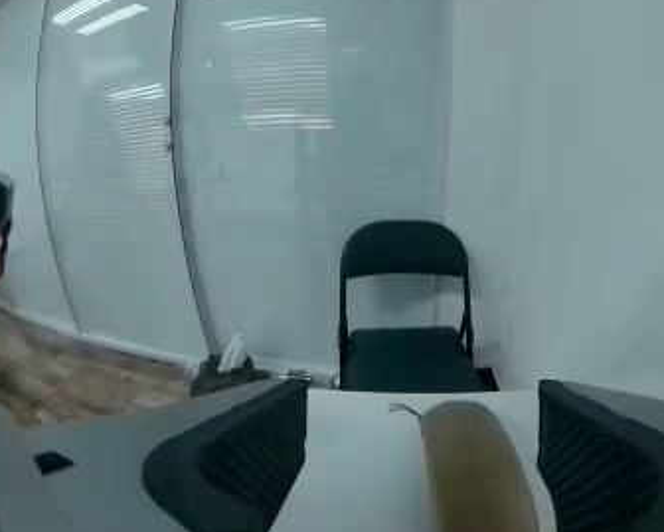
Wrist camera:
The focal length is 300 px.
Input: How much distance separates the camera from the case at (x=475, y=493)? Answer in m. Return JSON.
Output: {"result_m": 0.177}
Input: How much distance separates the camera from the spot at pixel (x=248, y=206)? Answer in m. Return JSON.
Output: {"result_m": 1.256}
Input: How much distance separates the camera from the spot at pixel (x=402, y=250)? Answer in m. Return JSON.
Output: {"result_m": 1.040}
